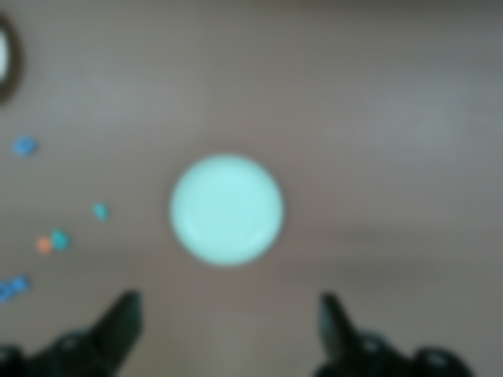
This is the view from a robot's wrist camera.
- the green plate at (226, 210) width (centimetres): 20.0
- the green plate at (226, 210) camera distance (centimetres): 56.5
